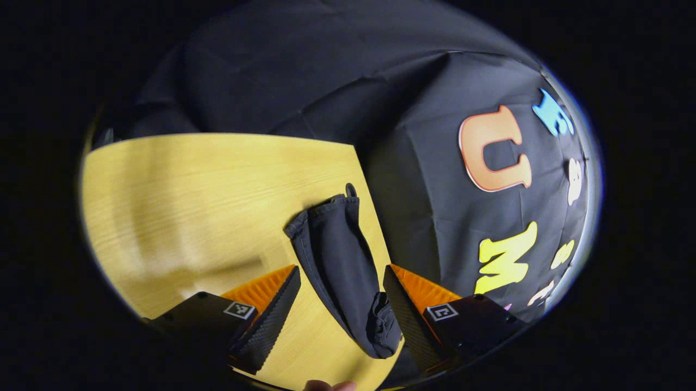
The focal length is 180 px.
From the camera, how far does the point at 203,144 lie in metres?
0.132

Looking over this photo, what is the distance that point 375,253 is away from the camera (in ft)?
1.660

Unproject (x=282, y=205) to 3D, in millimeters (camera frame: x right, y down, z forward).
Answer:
(-91, 9, 232)

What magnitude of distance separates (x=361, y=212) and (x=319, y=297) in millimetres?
300

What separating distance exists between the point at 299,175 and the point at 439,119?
0.473 metres

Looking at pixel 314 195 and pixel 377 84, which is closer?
pixel 314 195

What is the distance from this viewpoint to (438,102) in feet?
1.379

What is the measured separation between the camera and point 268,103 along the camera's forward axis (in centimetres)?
47.9

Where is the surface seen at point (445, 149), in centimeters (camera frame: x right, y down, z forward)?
(30.5, -17.7, 46.2)

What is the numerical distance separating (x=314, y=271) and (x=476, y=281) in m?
0.709

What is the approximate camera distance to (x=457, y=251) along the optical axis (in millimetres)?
514

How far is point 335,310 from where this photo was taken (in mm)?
239

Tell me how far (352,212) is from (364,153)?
1.110 ft

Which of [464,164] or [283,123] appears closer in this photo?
[464,164]

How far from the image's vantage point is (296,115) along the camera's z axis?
1.852 ft

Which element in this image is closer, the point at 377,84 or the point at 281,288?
the point at 281,288

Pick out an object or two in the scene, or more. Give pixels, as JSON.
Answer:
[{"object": "wooden table", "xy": [190, 190]}]

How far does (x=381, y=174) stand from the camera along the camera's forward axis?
565 millimetres
